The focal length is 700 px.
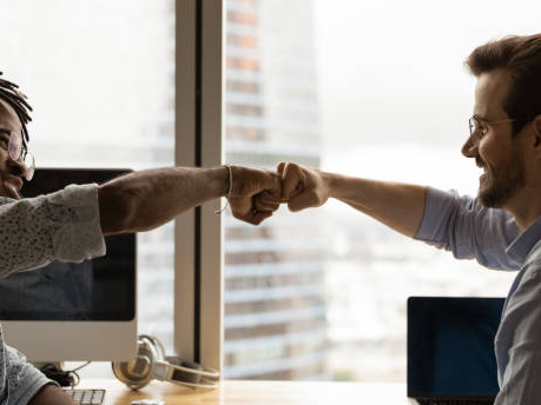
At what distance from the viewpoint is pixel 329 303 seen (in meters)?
2.63

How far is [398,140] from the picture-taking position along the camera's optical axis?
2.57 meters

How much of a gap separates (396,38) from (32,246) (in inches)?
70.5

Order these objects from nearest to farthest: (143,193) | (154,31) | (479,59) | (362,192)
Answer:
(143,193) < (479,59) < (362,192) < (154,31)

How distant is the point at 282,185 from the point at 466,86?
2.89 feet

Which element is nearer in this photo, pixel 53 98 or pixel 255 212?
pixel 255 212

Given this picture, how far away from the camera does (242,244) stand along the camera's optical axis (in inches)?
102

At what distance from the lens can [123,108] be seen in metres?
2.57

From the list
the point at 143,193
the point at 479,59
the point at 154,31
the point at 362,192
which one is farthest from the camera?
the point at 154,31

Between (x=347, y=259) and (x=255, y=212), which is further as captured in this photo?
(x=347, y=259)

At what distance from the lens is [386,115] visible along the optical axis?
2.57 meters

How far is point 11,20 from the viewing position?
256 centimetres

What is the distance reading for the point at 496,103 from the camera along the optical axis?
5.02 feet

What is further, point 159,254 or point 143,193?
point 159,254

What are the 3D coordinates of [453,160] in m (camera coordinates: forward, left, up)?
(2.56, -0.66, 0.15)

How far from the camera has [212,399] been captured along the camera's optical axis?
220 cm

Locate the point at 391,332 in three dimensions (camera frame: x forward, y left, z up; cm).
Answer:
(264, -45, -49)

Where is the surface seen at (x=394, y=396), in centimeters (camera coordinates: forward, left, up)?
(225, -39, -62)

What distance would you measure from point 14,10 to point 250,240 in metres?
1.22

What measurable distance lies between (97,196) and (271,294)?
1493 mm

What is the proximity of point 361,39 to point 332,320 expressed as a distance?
1.05 meters

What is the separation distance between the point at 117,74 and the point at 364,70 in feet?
2.98

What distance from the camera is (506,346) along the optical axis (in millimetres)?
1282
